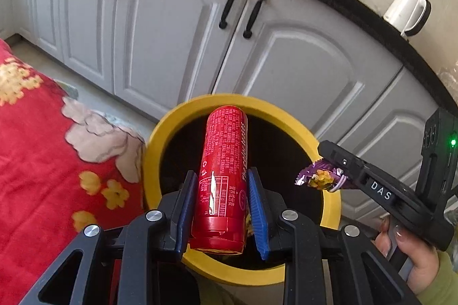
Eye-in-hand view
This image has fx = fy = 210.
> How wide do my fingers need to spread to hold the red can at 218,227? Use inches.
around 1.0 inches
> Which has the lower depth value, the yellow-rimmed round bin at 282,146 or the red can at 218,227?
the red can
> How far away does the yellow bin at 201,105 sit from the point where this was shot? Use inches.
around 11.8 inches
